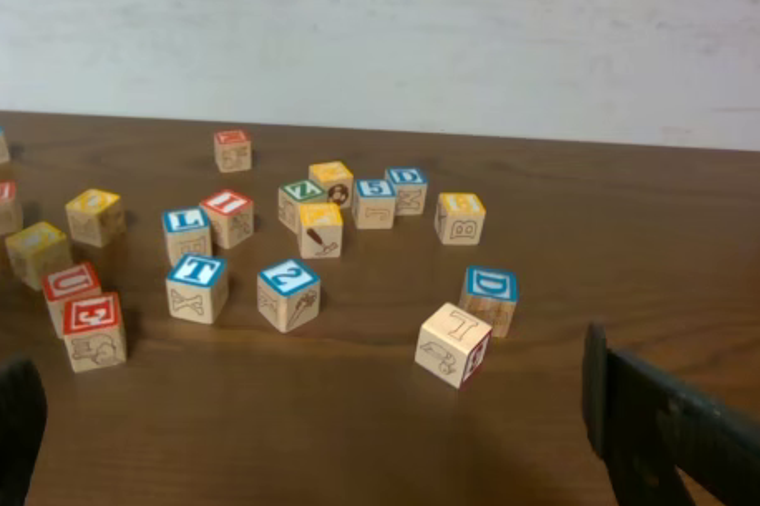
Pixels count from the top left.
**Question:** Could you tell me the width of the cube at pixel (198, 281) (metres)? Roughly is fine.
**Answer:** Looks like 0.04 m.

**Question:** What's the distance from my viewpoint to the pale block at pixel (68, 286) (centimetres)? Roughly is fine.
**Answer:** Around 32 cm.

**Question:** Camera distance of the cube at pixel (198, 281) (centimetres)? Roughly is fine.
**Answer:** About 33 cm.

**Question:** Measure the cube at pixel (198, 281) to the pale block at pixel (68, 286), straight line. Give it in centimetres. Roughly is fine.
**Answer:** Just about 8 cm.

